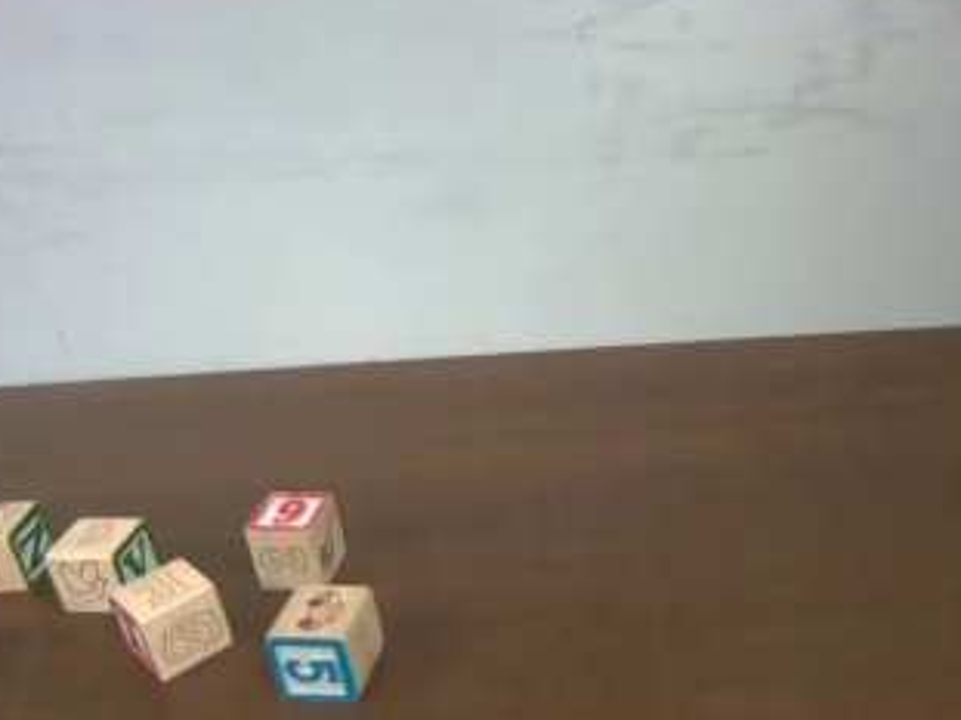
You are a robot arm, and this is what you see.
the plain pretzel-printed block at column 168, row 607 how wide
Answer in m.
0.037 metres

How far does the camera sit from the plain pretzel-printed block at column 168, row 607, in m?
0.374 metres

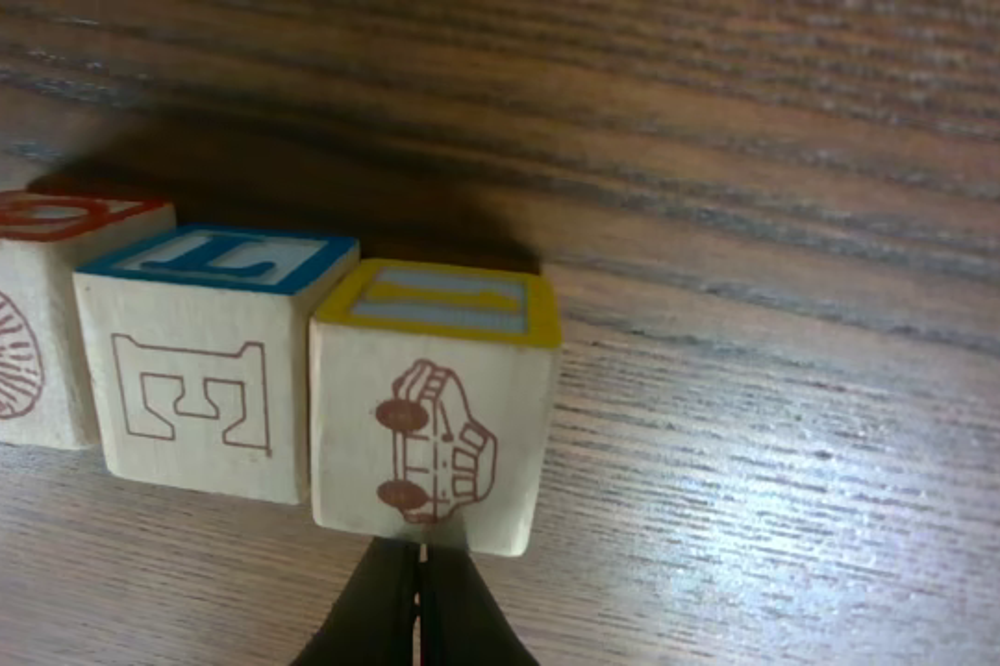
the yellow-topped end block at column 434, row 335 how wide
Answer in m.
0.029 metres

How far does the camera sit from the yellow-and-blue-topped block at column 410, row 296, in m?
0.081 metres

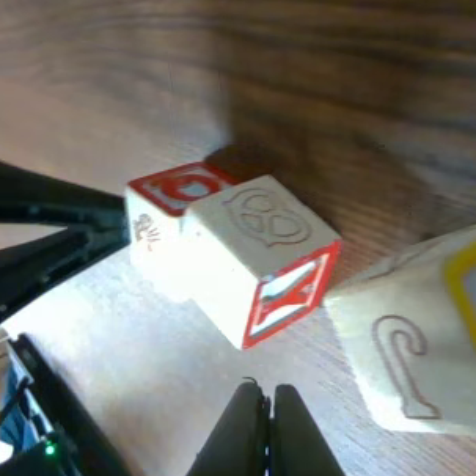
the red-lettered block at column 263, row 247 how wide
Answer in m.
0.040 metres

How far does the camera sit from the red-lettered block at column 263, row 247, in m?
0.127 metres

